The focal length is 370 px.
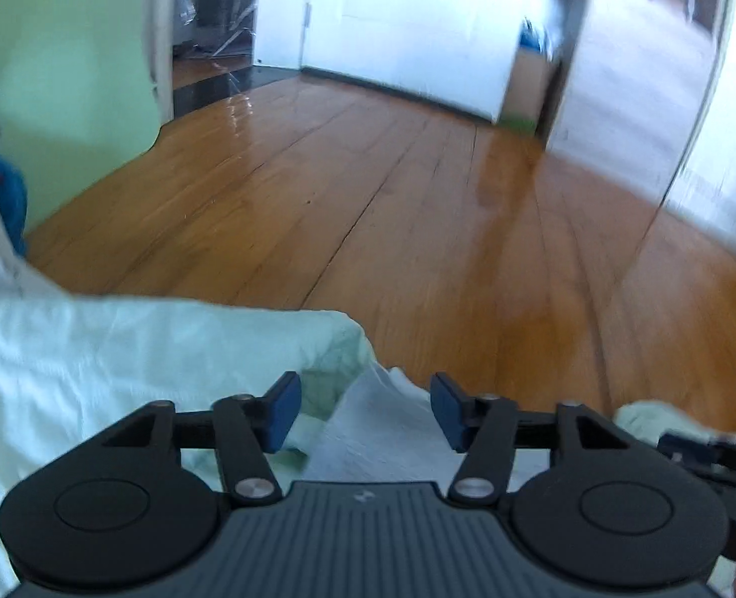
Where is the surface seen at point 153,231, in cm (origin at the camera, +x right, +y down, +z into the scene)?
(-26.9, -8.6, 40.9)

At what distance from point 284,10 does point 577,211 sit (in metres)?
1.253

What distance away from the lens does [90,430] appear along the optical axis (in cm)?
15.6

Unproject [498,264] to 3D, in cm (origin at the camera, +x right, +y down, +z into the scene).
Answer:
(16.8, -4.4, 46.1)

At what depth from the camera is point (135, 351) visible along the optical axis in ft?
0.649

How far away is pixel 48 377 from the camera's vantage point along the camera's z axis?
157 mm

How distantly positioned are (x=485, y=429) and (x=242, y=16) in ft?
6.398

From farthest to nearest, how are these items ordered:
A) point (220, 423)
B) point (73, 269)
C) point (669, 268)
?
point (669, 268)
point (73, 269)
point (220, 423)

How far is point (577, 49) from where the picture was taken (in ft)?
2.455

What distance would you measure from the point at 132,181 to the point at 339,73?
902mm

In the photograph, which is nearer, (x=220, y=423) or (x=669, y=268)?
(x=220, y=423)

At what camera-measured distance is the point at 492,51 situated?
2.917 feet

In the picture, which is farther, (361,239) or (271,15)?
(271,15)

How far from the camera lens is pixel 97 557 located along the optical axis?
3.7 centimetres

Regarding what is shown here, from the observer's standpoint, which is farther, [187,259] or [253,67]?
[253,67]

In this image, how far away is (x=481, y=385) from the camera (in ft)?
1.055

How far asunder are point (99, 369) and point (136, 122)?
0.570 meters

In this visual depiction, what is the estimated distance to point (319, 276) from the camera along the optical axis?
0.393 m

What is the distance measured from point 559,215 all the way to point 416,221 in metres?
0.312

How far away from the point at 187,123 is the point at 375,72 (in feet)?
2.230

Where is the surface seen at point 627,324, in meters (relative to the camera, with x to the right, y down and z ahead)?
(0.354, 0.033, 0.421)

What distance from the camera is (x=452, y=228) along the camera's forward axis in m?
0.505

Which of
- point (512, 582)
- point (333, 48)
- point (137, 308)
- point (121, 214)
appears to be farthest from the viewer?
point (333, 48)
